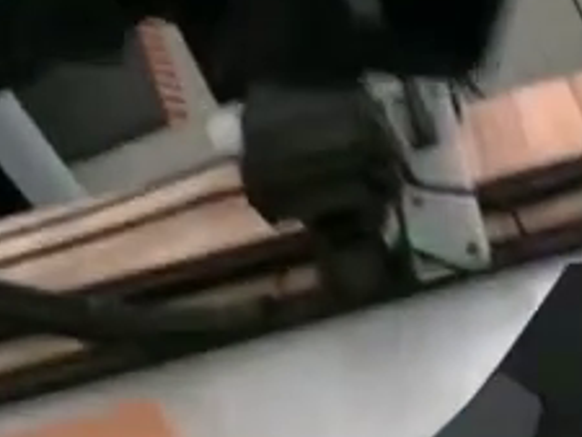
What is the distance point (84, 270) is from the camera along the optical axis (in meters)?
0.676

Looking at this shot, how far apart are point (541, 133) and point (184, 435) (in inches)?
13.24

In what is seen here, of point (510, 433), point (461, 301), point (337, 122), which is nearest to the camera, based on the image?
point (510, 433)

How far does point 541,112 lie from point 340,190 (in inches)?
10.05

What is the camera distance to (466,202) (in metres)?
0.574

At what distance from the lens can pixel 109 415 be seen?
57.5 cm

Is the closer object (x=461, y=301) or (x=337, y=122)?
(x=337, y=122)

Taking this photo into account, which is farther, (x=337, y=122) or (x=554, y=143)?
(x=554, y=143)

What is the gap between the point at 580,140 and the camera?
623mm

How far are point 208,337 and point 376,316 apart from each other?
112 mm

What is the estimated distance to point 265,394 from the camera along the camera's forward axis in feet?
1.876

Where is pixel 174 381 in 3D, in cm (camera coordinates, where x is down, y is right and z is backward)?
(10.7, -7.2, -60.2)

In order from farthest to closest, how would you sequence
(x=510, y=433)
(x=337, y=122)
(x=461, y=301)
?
(x=461, y=301), (x=337, y=122), (x=510, y=433)

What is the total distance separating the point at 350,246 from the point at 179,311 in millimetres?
126

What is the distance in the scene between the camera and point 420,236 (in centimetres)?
56.1

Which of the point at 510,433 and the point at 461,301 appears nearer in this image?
the point at 510,433

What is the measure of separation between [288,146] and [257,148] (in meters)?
0.017

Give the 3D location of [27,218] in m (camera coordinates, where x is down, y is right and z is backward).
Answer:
(-0.002, -0.203, -0.748)

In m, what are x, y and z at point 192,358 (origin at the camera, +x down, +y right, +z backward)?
(0.094, -0.062, -0.611)

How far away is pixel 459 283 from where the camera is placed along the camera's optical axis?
0.576m

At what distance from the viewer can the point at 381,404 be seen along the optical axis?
0.535 meters

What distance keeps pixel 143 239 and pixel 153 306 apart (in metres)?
0.068

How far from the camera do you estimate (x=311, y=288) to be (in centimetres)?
59.6
